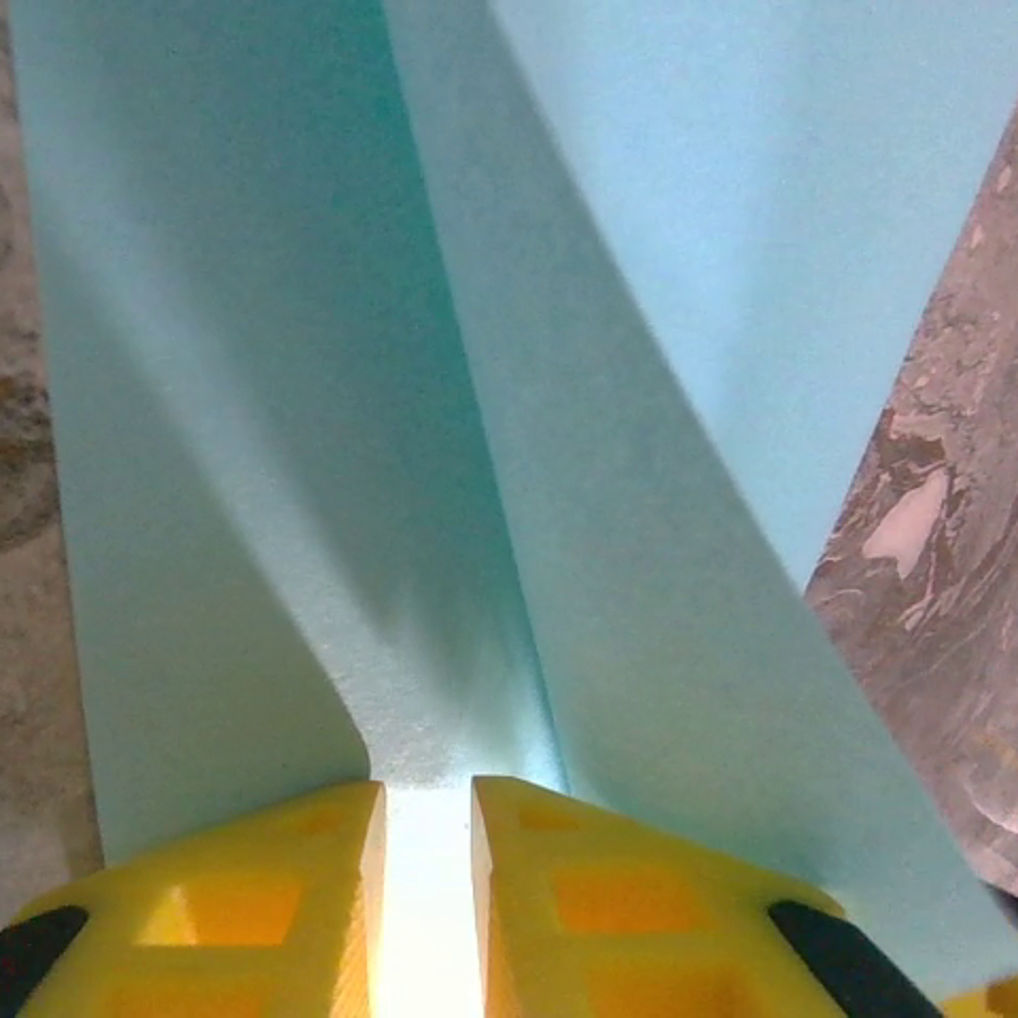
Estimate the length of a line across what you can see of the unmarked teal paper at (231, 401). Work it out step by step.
Actual size ≈ 3.2 cm
Endpoints: (56, 432), (463, 361)
Apparent size = √((463 − 56)² + (432 − 361)²) = 413 px
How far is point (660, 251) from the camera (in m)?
0.07
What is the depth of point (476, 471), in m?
0.08
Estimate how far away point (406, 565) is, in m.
0.08
